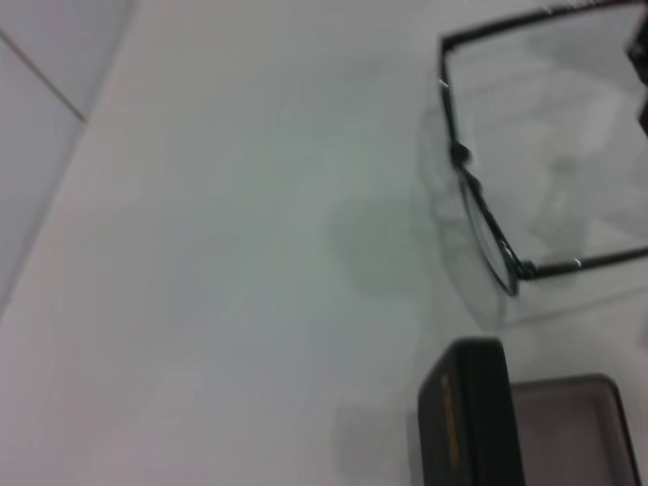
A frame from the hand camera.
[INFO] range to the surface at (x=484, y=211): 13 inches
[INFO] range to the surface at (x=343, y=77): 16 inches
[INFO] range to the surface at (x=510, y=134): 14 inches
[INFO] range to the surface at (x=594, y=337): 11 inches
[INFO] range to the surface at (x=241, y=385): 13 inches
